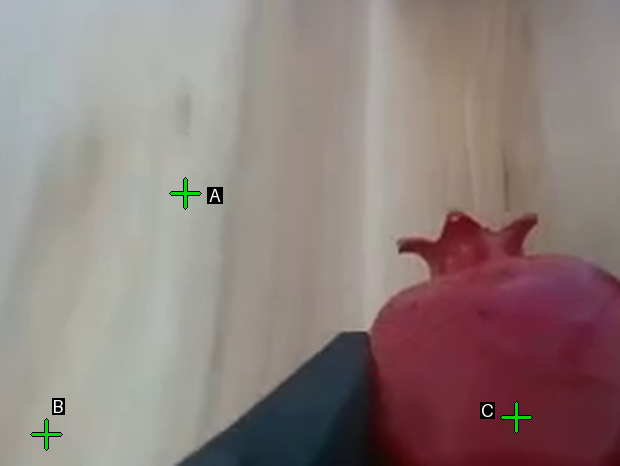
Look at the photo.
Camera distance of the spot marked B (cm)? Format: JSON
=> {"estimate_cm": 18.5}
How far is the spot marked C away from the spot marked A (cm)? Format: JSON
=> {"estimate_cm": 14.2}
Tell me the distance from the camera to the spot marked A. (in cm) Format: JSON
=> {"estimate_cm": 21.4}
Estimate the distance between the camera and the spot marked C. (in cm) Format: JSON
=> {"estimate_cm": 8.6}
